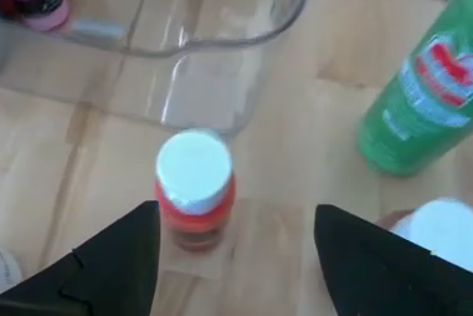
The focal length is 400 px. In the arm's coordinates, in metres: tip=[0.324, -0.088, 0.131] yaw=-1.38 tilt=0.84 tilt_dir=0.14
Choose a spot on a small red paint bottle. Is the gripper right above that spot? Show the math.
Small red paint bottle: pixel (194, 187)
Going straight down, the gripper lands at: (208, 291)
Error right in the picture ≈ -0.012 m
Error up in the picture ≈ 0.020 m
Picture right, in the arm's axes = (cos(yaw), sin(yaw)) = (cos(-1.38), sin(-1.38)) = (0.190, -0.982)
Picture up, in the arm's axes = (-sin(yaw), cos(yaw)) = (0.982, 0.190)
Move = error right × picture right + error up × picture up = -0.012 × (0.190, -0.982) + 0.020 × (0.982, 0.190) = (0.017, 0.016) m
New position = tip + move = (0.324, -0.088) + (0.017, 0.016) = (0.341, -0.072) m
Length of the move = √(0.017² + 0.016²) = 0.023 m
Lined up (within 0.02 m)? 0.023 ≥ 0.02, so no
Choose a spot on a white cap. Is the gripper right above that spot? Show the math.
White cap: pixel (194, 157)
Going straight down, the gripper lands at: (208, 291)
Error right in the picture ≈ -0.012 m
Error up in the picture ≈ 0.030 m
Picture right, in the arm's axes = (cos(yaw), sin(yaw)) = (cos(-1.38), sin(-1.38)) = (0.190, -0.982)
Picture up, in the arm's axes = (-sin(yaw), cos(yaw)) = (0.982, 0.190)
Move = error right × picture right + error up × picture up = -0.012 × (0.190, -0.982) + 0.030 × (0.982, 0.190) = (0.027, 0.017) m
New position = tip + move = (0.324, -0.088) + (0.027, 0.017) = (0.351, -0.071) m
Length of the move = √(0.027² + 0.017²) = 0.032 m
Lined up (within 0.02 m)? 0.032 ≥ 0.02, so no
